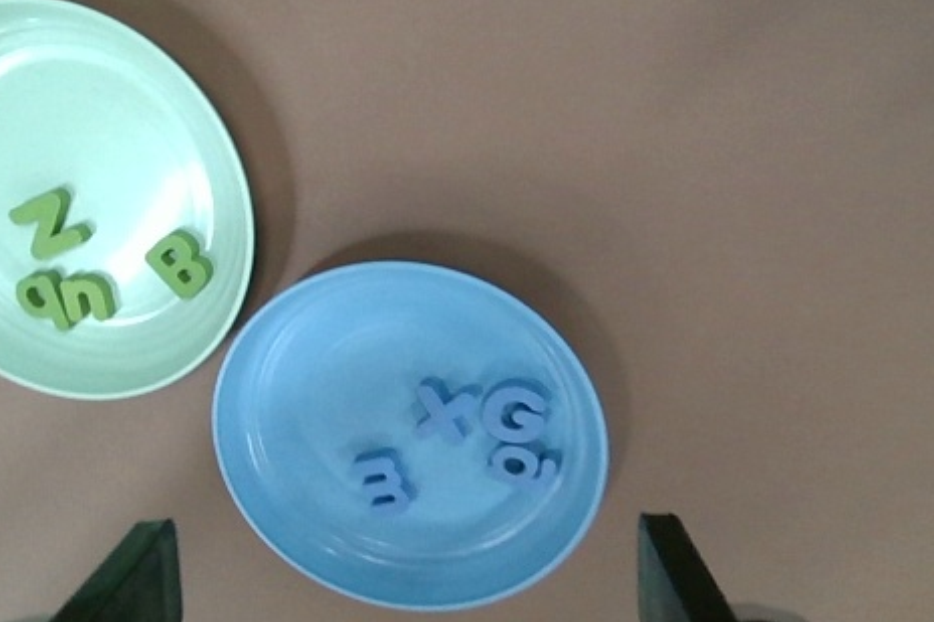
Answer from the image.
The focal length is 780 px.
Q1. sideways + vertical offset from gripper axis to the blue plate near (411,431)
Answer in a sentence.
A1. In the gripper's own frame, pointing the fingers straight at the blue plate near (411,431) calls for a shift of 0.5 inches to the left and 2.6 inches down.

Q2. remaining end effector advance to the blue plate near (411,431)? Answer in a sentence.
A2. Measured along the approach axis, the fingertips are short of the blue plate near (411,431) by 9.4 inches.

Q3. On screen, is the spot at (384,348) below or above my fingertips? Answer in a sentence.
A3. The spot at (384,348) appears above the fingertips in the photo.

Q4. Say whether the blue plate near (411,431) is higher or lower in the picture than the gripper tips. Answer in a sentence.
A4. The blue plate near (411,431) is higher in the picture.

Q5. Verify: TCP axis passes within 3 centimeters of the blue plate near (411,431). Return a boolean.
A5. false

